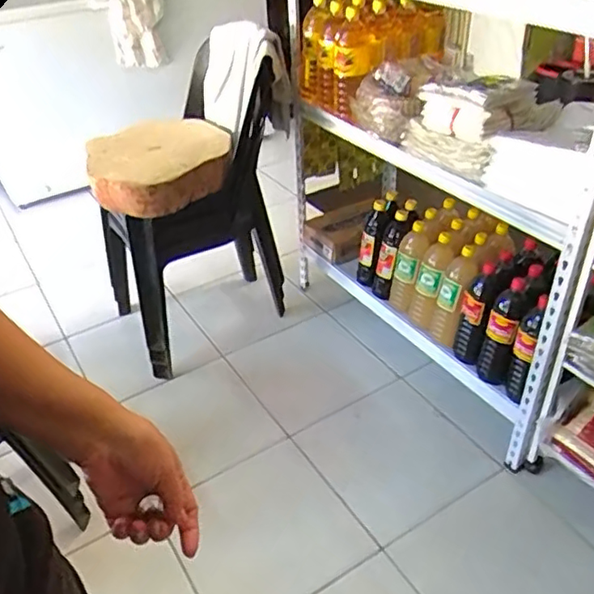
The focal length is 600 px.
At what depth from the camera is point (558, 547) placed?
4.557ft

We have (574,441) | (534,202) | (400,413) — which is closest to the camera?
(534,202)

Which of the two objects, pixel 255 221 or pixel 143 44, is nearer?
pixel 255 221

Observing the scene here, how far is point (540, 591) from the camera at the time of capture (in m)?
1.401

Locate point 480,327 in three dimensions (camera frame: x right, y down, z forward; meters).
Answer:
(0.438, 0.072, 1.423)

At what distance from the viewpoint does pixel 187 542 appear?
545 millimetres

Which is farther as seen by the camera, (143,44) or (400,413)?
(143,44)

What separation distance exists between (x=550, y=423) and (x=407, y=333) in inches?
17.35

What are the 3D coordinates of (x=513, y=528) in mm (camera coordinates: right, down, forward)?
(532, 569, 1464)

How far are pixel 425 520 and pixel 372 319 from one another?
1.870ft

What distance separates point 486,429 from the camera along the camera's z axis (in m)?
1.491

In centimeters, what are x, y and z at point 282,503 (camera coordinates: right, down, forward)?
(-3.7, 50.5, 145.5)

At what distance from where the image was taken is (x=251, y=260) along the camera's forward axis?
2019 mm

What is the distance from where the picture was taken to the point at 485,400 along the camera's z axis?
1472 mm

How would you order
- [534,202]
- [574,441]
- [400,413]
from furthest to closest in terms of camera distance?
[400,413]
[574,441]
[534,202]

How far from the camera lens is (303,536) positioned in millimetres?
1382

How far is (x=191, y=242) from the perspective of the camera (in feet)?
4.985

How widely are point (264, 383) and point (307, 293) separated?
33.6cm

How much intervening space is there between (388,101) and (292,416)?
3.121ft

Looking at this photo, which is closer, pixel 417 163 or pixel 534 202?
pixel 534 202

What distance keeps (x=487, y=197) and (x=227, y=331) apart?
1084 millimetres

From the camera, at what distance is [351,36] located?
5.080 ft

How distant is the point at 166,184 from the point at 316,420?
805 mm
